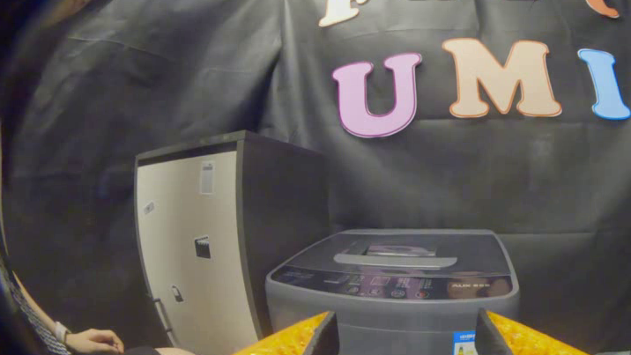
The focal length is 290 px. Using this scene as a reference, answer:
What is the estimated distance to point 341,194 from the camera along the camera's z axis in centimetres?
75.4

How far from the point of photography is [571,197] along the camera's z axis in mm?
496

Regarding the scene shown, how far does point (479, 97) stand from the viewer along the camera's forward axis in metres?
0.615

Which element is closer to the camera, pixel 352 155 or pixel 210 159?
pixel 210 159

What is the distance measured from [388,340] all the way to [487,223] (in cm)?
50.1

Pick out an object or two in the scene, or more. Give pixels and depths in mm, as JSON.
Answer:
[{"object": "top-load washing machine", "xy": [393, 333], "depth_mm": 231}, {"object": "cabinet", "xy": [199, 245], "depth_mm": 381}]

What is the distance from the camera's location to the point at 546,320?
1.593 feet

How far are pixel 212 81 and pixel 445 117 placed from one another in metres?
0.736

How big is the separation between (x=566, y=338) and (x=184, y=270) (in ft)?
3.083

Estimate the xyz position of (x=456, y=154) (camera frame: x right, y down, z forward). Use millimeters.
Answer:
(336, -69, 636)

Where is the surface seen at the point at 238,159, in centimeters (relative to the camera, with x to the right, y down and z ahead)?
(-10.1, -2.8, 36.5)

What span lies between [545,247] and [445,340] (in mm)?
532

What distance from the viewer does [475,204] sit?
0.607 metres

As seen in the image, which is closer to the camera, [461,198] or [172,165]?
[172,165]

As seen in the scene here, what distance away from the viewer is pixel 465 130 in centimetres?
62.9

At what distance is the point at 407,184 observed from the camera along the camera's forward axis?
682 millimetres

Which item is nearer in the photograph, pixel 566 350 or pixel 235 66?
pixel 566 350

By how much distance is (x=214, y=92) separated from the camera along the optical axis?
2.886 feet
